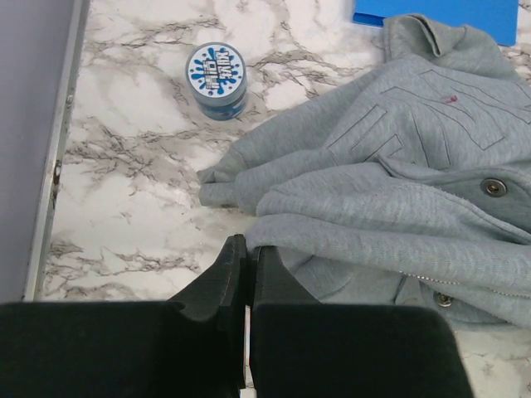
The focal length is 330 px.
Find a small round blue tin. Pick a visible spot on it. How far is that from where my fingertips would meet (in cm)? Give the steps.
Where the fingertips would meet: at (253, 244), depth: about 14.9 cm
Small round blue tin: at (216, 80), depth: about 34.2 cm
Forward = object depth - fingertip depth = 34.2 - 14.9 = 19.3 cm
Right of the fingertips: about -4.7 cm
Down from the fingertips: about -14.8 cm
Distance = sqrt(forward^2 + right^2 + down^2) = sqrt(19.3^2 + (-4.7)^2 + (-14.8)^2) = 24.8 cm
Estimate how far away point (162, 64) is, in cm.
41.1
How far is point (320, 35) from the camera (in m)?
0.424
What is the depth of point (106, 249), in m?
0.395
